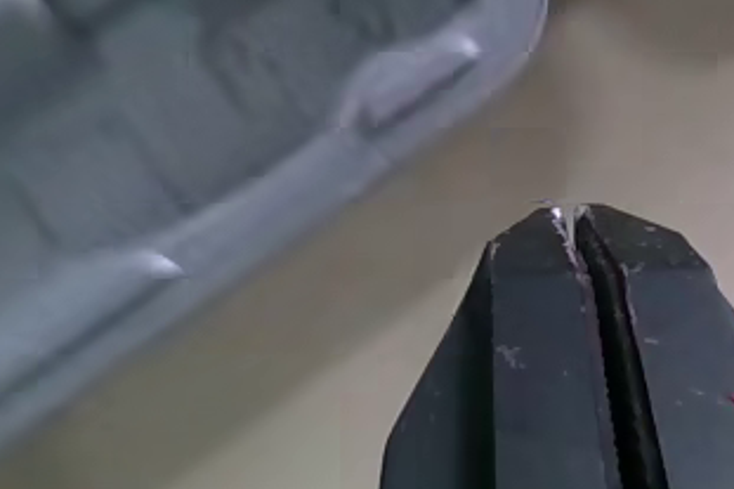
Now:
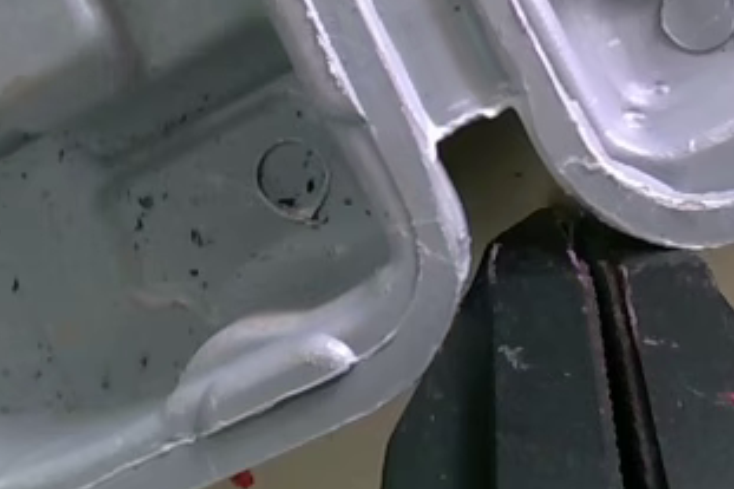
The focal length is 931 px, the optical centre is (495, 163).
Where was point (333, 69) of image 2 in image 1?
moved
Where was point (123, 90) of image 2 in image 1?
moved
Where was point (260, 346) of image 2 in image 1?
moved
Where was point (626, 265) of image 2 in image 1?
on the gripper
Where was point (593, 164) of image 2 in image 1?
moved
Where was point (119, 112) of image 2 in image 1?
moved
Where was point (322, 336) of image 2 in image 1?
moved
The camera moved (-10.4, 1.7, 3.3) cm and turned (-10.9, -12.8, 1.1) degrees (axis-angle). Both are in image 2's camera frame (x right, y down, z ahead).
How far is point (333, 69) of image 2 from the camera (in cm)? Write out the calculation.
In image 1: it moved, so can't triangulate
Depth ≈ 7.9 cm
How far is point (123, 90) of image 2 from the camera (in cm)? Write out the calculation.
In image 1: it moved, so can't triangulate
Depth ≈ 9.4 cm
